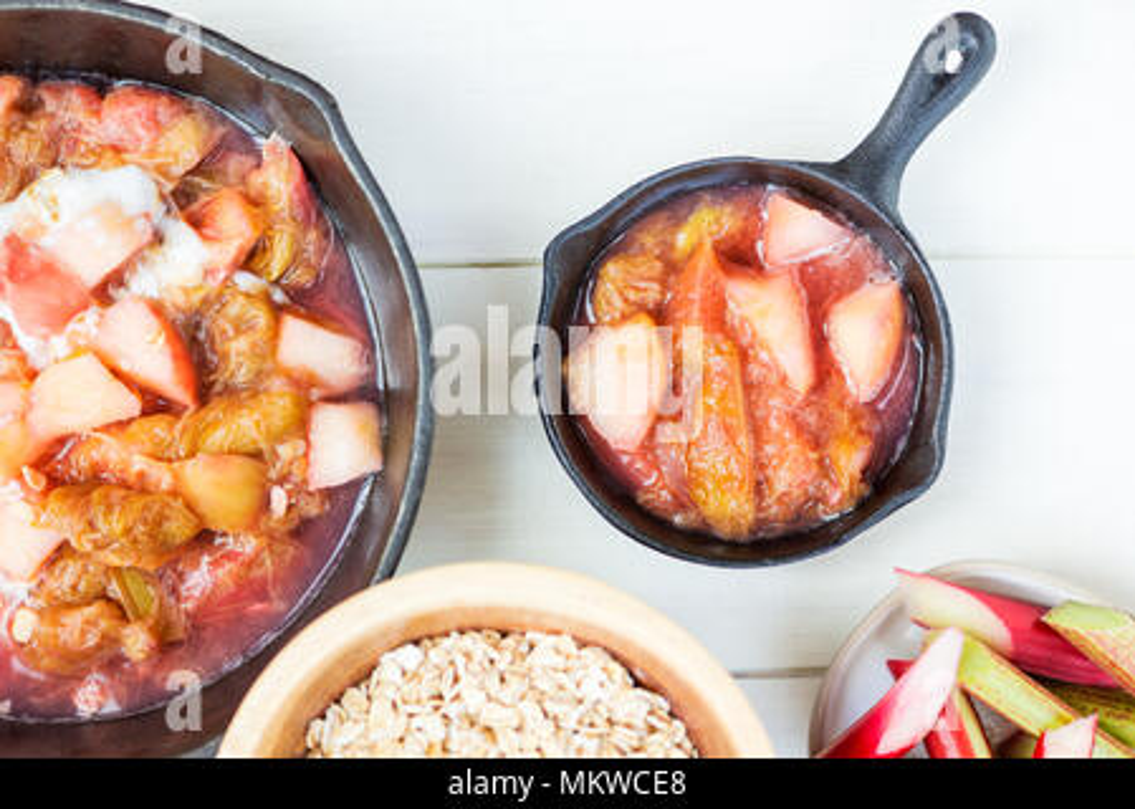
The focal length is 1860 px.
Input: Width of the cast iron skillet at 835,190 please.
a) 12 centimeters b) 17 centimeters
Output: a
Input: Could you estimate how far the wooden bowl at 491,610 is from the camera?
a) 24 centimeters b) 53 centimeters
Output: b
